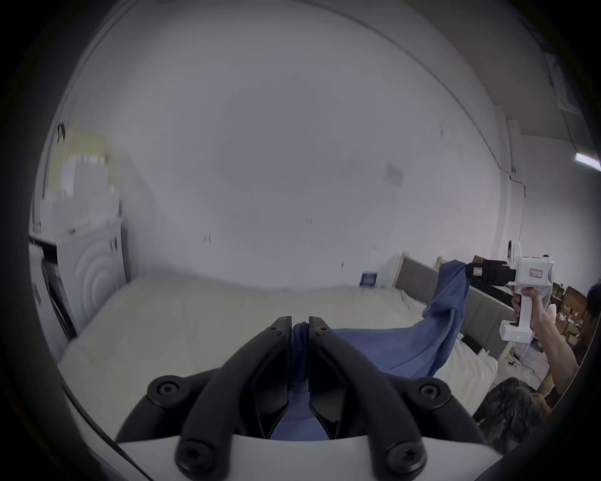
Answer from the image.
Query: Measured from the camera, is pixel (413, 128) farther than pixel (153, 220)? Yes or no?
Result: yes
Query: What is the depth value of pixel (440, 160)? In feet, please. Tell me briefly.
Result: It's 5 ft away.
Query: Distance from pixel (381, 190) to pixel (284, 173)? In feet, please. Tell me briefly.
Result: I get 3 ft.
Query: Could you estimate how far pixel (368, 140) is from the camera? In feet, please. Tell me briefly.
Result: 4 ft.
